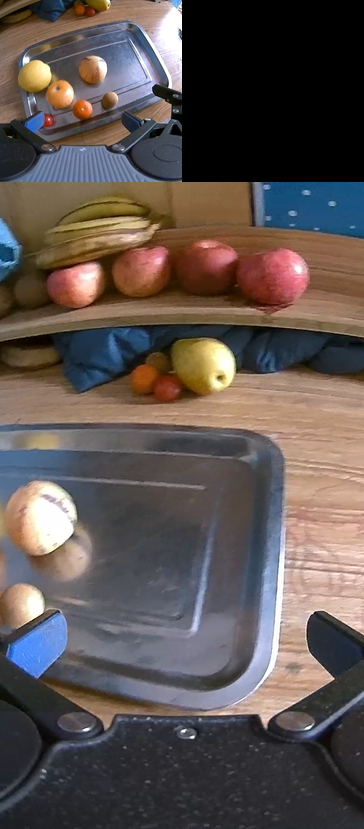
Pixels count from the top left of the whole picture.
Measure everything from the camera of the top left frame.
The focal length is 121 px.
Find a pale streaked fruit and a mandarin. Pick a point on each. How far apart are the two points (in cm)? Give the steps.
Pale streaked fruit: at (92, 69), depth: about 20.0 cm
Mandarin: at (82, 109), depth: about 19.4 cm
Difference across the image: about 6.9 cm
Depth difference = 20.0 - 19.4 = 0.6 cm
Distance = sqrt(difference across the image^2 + depth difference^2) = sqrt(6.9^2 + 0.6^2) = 6.9 cm
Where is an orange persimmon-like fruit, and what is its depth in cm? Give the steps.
Location: (59, 94)
Edges: (51, 105), (68, 82)
Size in pixels = sqrt((68 - 51)^2 + (105 - 82)^2) = 29 px
Actual size: about 4.8 cm
Depth = focal length * actual size / size in pixels = 121 * 4.8 / 29 = 20.0 cm
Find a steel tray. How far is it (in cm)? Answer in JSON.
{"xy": [162, 74], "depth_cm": 22.6}
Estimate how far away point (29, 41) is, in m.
0.274
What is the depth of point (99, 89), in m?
0.230
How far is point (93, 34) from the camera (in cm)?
26.5
